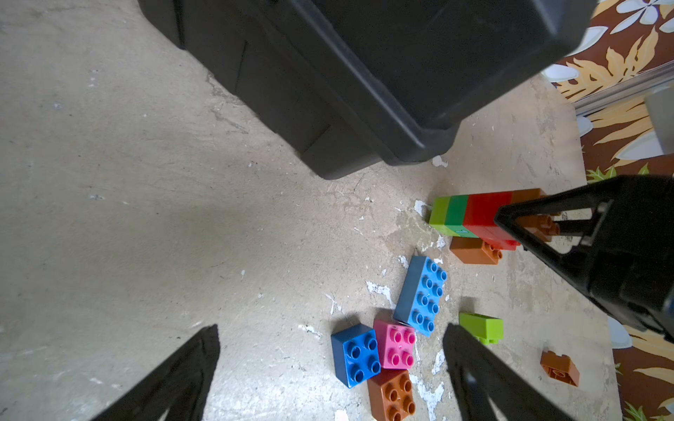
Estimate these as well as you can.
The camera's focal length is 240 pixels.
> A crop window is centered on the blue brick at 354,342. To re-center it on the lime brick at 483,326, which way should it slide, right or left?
right
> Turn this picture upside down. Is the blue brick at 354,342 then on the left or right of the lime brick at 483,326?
right
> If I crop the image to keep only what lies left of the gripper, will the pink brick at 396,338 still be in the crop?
no
